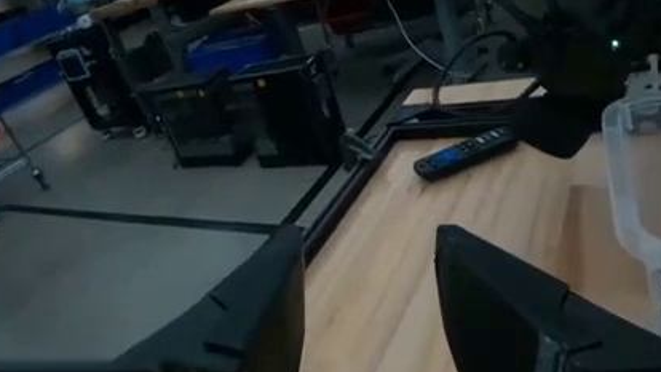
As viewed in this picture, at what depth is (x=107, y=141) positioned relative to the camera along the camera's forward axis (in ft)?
13.537

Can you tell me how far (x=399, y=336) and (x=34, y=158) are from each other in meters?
4.642

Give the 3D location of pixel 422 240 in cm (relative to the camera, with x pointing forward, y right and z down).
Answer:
(55.9, 9.7, 5.7)

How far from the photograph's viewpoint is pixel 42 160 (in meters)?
4.210

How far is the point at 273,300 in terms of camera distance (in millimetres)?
73

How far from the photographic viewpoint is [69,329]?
211.2 cm

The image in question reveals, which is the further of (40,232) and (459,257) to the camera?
(40,232)

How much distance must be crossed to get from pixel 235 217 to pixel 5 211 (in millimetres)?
2033

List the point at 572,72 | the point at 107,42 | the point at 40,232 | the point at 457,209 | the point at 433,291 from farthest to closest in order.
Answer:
the point at 107,42
the point at 40,232
the point at 457,209
the point at 433,291
the point at 572,72

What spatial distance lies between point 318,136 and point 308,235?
6.757 feet

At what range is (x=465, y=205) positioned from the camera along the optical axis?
589 millimetres

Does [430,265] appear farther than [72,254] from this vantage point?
No

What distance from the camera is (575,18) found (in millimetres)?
369

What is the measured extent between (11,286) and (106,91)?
1.840m

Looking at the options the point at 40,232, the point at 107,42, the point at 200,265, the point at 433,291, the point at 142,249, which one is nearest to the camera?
the point at 433,291

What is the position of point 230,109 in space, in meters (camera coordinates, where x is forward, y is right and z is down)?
(2.931, -0.573, -0.440)

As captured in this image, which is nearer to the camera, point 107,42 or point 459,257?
point 459,257

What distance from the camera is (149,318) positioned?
202.0 centimetres

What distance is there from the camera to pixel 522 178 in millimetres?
598

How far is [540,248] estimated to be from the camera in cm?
49.4

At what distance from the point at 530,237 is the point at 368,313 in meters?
0.176

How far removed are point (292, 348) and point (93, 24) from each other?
163.27 inches

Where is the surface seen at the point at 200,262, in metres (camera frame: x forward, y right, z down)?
(2.258, -0.570, 0.333)
